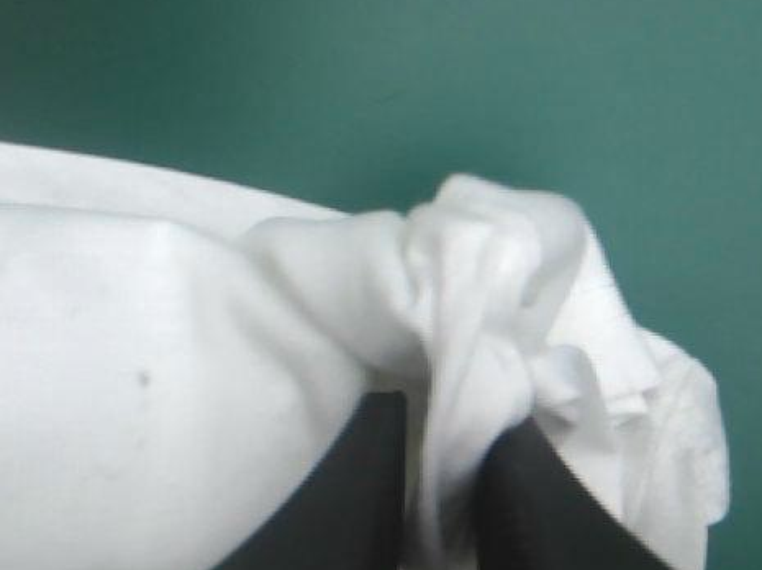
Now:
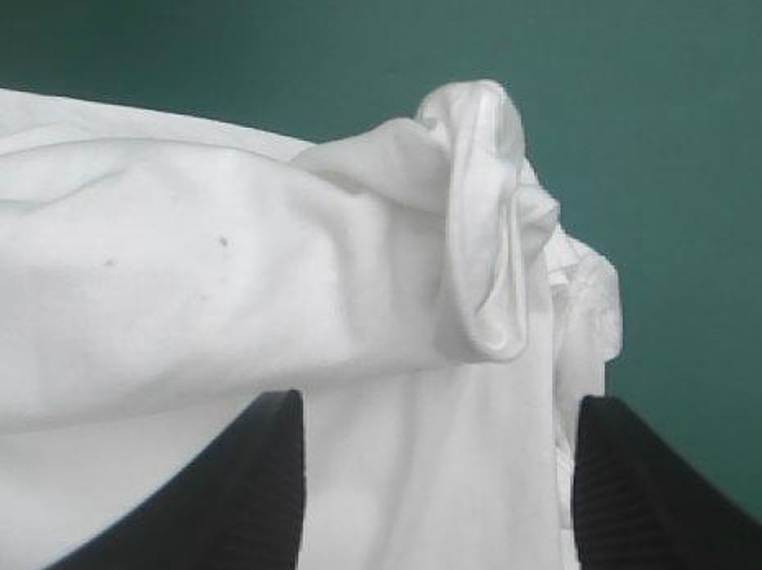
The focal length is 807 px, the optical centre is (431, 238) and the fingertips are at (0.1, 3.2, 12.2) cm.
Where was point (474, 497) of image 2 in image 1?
out of view
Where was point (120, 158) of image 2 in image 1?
out of view
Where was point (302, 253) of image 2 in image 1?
[256, 404]
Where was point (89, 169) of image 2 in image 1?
out of view
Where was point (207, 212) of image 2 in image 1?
[121, 330]
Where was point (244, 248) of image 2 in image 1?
[175, 390]
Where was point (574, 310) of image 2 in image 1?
[661, 449]
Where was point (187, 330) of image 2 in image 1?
[80, 527]
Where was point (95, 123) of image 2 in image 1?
out of view
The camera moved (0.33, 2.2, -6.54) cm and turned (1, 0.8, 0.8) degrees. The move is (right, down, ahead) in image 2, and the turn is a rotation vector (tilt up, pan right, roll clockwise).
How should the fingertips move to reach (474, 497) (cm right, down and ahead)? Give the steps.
Same point in image 1: out of view, so can't triangulate
Estimated depth ≈ 22.2 cm
Right of the camera = (x − centre x) × depth / focal length = (474 − 431) × 22.2 / 807 = 1.2 cm
Down from the camera = (y − centre y) × depth / focal length = (497 − 238) × 22.2 / 807 = 7.1 cm
From the fingertips = (right, down, depth) − fingertips = (1.2, 7.1, 22.2) − (0.1, 3.2, 12.2) = (1.1, 3.9, 10.0) cm
Between the fingers? no
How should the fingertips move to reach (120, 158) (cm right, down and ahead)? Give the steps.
Same point in image 1: out of view, so can't triangulate
Estimated depth ≈ 19.4 cm
Right of the camera = (x − centre x) × depth / focal length = (120 − 431) × 19.4 / 807 = -7.5 cm
Down from the camera = (y − centre y) × depth / focal length = (158 − 238) × 19.4 / 807 = -1.9 cm
From the fingertips = (right, down, depth) − fingertips = (-7.5, -1.9, 19.4) − (0.1, 3.2, 12.2) = (-7.6, -5.1, 7.2) cm
Between the fingers? no
